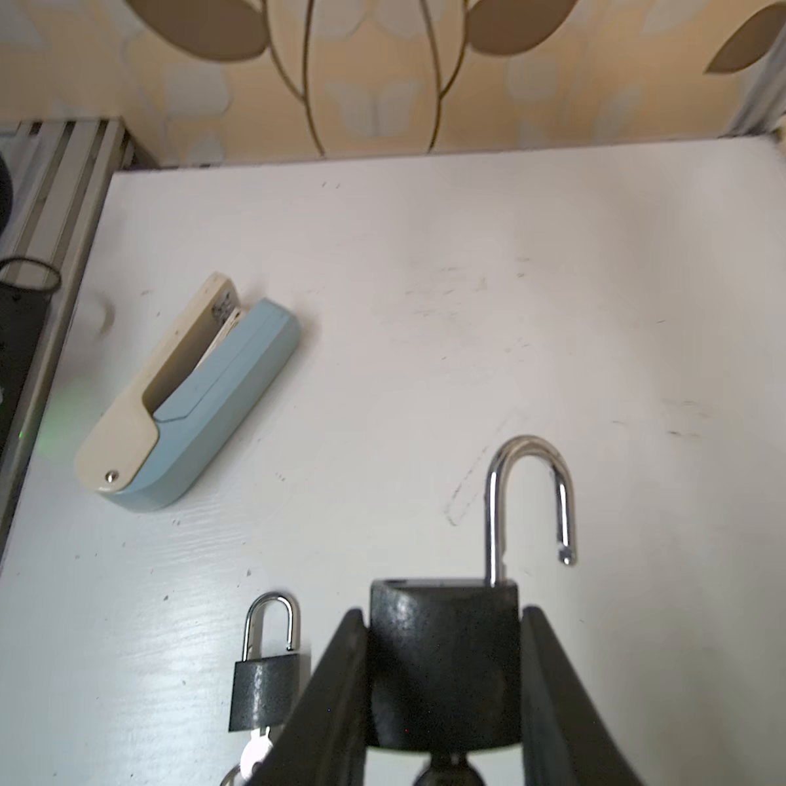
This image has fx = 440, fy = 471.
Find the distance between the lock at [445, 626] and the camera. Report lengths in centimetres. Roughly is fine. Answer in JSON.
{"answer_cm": 9}
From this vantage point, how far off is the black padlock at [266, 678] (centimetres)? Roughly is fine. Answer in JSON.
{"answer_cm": 22}
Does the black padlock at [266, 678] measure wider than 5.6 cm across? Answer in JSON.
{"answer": false}
